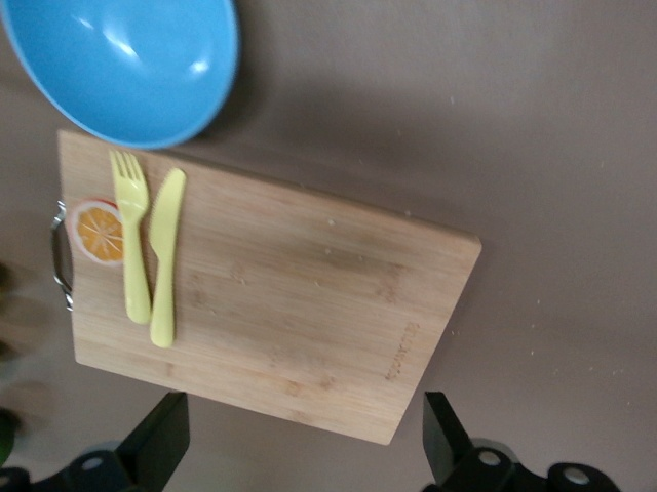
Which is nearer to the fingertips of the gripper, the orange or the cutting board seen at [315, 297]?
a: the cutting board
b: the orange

a

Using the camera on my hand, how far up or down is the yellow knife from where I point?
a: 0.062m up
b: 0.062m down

a

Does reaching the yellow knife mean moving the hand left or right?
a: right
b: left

b

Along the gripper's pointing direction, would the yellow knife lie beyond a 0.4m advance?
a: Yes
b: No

b

